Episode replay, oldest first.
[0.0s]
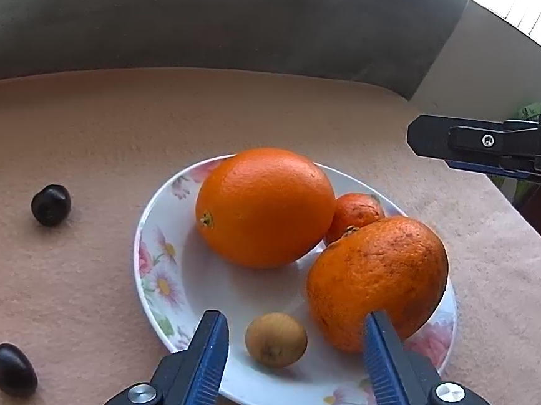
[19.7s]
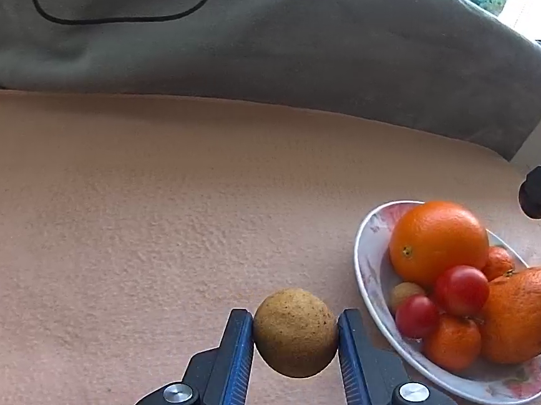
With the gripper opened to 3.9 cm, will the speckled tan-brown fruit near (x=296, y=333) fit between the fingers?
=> Yes.
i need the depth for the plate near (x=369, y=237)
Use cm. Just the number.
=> 25.6
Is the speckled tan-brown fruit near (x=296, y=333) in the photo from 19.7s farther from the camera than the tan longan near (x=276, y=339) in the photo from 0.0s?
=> No.
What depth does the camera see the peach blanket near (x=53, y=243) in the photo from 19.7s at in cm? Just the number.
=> 19.9
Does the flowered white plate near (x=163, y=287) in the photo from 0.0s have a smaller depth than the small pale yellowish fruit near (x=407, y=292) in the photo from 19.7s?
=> Yes.
